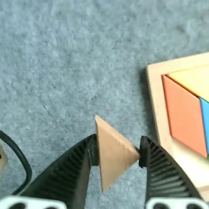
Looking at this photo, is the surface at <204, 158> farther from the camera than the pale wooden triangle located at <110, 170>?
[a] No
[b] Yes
b
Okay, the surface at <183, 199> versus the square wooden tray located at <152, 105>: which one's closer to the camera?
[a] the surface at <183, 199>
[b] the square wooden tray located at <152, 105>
a
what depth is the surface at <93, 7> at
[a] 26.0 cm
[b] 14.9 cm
b
